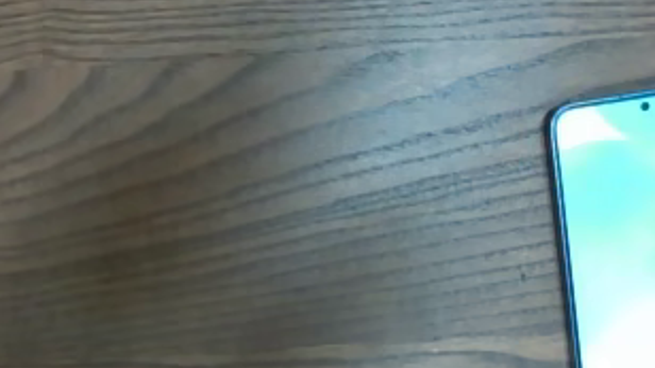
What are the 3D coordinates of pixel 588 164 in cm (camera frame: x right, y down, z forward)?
(10.3, -0.7, 27.7)

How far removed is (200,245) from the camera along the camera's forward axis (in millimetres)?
281

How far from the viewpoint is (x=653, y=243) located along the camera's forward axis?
27.9cm

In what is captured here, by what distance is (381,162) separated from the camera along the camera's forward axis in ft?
0.93

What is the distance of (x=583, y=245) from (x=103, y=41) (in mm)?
208

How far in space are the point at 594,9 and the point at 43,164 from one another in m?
0.23

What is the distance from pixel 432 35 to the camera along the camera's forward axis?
0.28m

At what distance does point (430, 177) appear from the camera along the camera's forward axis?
0.929 ft

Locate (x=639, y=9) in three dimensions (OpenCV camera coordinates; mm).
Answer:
(124, -69, 283)

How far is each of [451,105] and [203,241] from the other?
11.4cm

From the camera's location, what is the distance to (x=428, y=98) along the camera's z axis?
0.925 feet

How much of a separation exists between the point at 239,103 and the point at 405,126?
0.220ft

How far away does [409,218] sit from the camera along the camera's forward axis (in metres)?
0.28

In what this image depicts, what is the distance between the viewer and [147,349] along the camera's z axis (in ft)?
0.93

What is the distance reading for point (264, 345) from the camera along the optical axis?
28.3 centimetres

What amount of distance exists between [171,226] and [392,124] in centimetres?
9.8

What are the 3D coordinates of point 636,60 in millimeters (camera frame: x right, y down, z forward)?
(124, -49, 284)

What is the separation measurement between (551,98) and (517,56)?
22 mm
